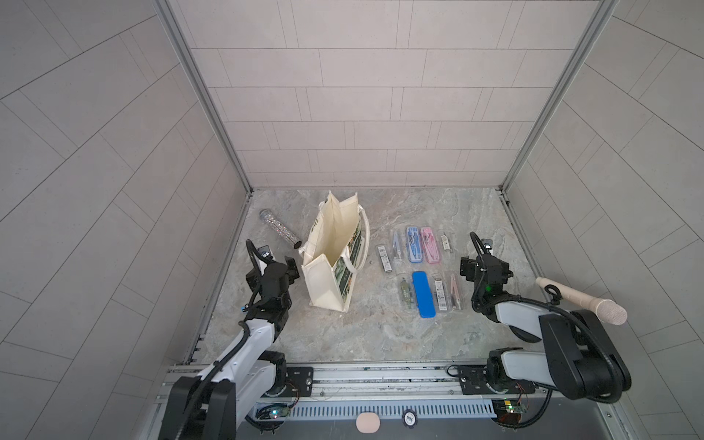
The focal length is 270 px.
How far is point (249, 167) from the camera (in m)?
1.157
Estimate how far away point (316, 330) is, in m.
0.826
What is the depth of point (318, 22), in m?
0.765
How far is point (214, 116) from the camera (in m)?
0.945
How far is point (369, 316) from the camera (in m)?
0.854
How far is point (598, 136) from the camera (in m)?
0.767
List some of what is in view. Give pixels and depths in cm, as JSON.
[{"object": "clear case with silver compass", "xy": [398, 242], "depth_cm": 101.6}, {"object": "clear case with pink insert", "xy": [455, 299], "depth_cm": 87.8}, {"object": "clear compass set case", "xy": [445, 243], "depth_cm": 100.6}, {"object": "pink compass set case", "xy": [432, 253], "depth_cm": 98.7}, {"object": "blue compass set case", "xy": [414, 247], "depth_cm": 100.5}, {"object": "clear compass case with barcode", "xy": [440, 286], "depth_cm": 89.9}]
